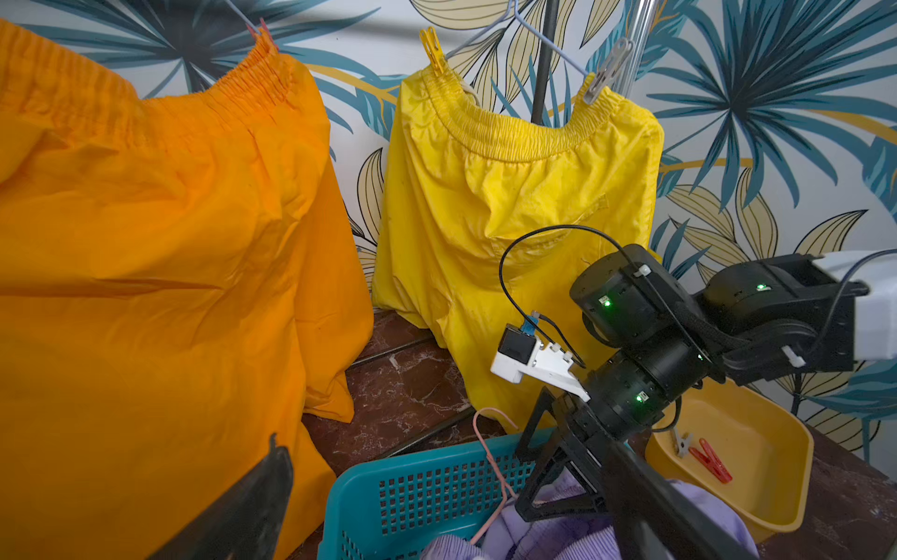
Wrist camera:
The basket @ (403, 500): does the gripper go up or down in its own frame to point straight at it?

down

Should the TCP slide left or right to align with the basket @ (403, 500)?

left

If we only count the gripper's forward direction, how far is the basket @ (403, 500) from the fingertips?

0.150 m

